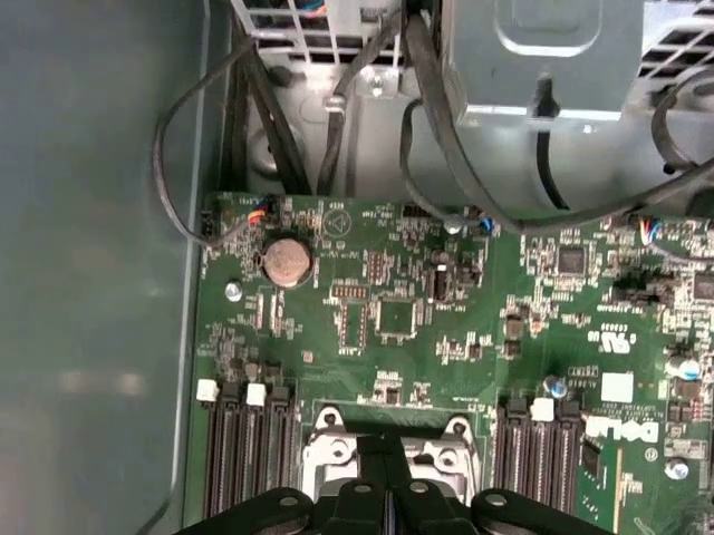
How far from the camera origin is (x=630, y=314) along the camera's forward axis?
0.189m

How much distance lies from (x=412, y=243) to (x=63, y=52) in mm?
136

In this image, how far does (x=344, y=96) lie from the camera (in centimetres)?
20.7

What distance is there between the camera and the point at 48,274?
0.363ft

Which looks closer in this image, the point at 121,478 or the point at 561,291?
the point at 121,478

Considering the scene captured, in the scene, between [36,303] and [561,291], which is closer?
[36,303]

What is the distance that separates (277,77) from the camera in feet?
0.699

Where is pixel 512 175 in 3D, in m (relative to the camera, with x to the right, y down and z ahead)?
(0.073, -0.045, 0.204)

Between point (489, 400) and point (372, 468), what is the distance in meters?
0.084

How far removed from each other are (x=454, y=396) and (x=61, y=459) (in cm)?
14.2

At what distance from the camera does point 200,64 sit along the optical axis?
0.618 feet

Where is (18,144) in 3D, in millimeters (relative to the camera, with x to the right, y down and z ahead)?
(-76, -29, 99)

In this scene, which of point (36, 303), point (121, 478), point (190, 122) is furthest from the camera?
point (190, 122)

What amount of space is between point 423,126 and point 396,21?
56 millimetres

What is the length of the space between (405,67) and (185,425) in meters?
0.188

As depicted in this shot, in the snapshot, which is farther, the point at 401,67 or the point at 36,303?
the point at 401,67

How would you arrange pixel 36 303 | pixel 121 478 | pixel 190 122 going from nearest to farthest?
pixel 36 303
pixel 121 478
pixel 190 122

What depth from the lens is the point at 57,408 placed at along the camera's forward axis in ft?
0.382

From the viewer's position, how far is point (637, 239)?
0.189 m

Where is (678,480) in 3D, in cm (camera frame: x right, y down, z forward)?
(13.8, 8.9, 18.6)

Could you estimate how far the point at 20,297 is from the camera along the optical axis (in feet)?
0.336

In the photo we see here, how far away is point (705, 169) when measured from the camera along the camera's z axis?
0.171 metres

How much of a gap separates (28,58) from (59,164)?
2.5 cm
